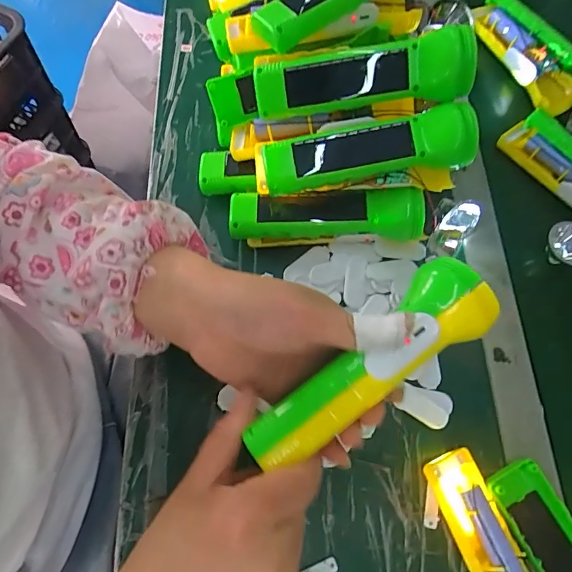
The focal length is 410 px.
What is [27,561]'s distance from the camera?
12.26 inches

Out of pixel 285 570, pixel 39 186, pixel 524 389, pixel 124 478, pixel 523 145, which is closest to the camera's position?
pixel 285 570

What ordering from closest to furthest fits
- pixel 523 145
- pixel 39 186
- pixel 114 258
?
pixel 114 258, pixel 39 186, pixel 523 145

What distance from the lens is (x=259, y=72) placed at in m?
0.312

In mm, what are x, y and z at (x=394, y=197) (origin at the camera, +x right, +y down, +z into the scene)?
(91, -75, 349)

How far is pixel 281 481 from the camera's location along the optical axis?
0.206 meters

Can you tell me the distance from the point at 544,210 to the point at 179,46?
1.399 feet

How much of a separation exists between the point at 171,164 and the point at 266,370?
0.256m

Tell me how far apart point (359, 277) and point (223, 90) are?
7.88 inches

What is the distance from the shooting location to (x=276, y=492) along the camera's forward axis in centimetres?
20.1

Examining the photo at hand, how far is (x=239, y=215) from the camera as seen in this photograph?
13.86 inches

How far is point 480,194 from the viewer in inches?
15.09

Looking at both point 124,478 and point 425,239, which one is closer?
point 124,478

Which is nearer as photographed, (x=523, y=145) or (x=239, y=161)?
(x=239, y=161)

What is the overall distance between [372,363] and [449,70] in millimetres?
224

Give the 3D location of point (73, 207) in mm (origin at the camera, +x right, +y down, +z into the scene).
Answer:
(-140, -52, 272)

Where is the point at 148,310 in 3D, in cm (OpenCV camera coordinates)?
(-8.2, 1.5, 24.7)

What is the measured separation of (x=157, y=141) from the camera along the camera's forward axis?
0.408 m

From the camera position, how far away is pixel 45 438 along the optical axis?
29.5 cm

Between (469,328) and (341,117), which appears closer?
(469,328)

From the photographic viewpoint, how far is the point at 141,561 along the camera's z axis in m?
0.205

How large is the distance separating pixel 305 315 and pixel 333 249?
6.62 inches

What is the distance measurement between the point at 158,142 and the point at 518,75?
1.306 ft
